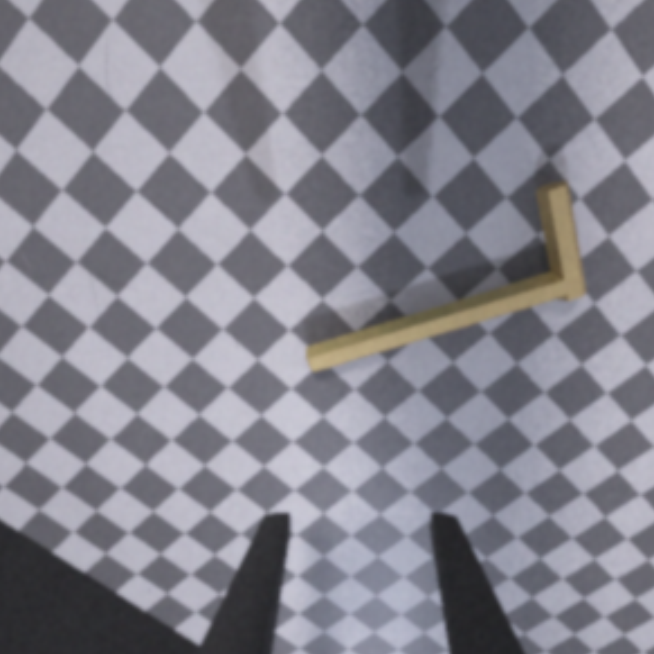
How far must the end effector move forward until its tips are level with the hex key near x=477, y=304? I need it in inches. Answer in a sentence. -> The forward distance from the fingertips along the gripper's pointing direction to the hex key near x=477, y=304 is 1.7 inches.
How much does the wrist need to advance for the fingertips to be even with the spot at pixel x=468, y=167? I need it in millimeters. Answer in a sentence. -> Looking down the gripper's axis, the fingertips are behind the spot at pixel x=468, y=167 by 48 millimeters.
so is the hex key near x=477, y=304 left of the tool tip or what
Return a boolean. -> false
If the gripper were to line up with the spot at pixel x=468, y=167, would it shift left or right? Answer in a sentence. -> In the photo, the spot at pixel x=468, y=167 is found to the right of the gripper.
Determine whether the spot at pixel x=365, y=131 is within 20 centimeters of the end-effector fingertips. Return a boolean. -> true
